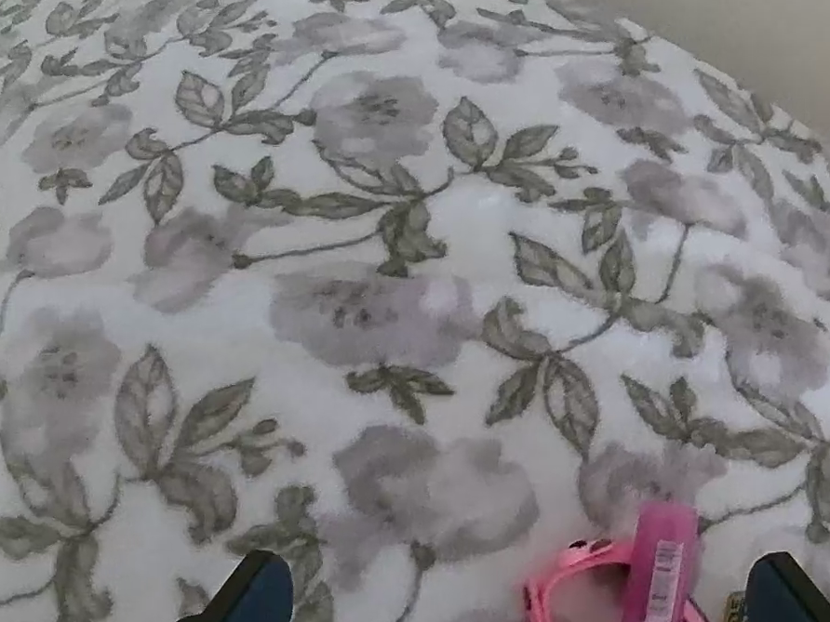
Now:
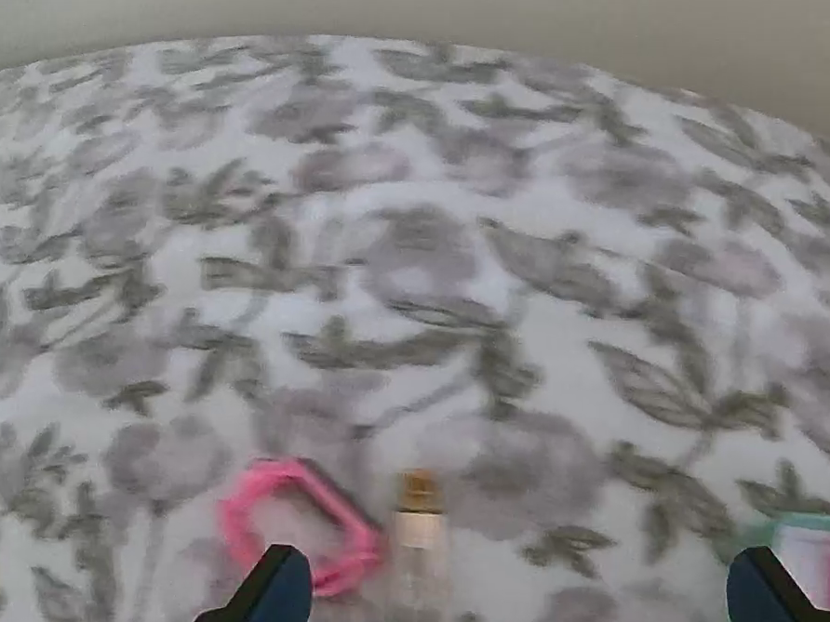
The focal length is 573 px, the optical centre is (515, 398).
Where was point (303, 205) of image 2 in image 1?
[647, 224]
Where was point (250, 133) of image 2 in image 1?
[566, 101]
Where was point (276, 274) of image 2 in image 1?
[617, 298]
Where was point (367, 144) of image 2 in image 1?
[702, 179]
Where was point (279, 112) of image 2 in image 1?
[601, 91]
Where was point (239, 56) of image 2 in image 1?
[533, 0]
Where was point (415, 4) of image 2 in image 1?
[737, 38]
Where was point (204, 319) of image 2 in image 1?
[528, 321]
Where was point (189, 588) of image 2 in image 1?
out of view
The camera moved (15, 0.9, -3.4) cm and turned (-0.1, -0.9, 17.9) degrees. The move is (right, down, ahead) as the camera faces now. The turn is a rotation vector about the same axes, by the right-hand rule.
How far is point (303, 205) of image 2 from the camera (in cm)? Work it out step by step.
Same point in image 1: (647, 224)
Lens distortion: too large to triangulate
Estimated depth ≈ 28.3 cm
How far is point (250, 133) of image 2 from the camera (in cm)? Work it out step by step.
Same point in image 1: (566, 101)
Lens distortion: too large to triangulate
Estimated depth ≈ 31.0 cm
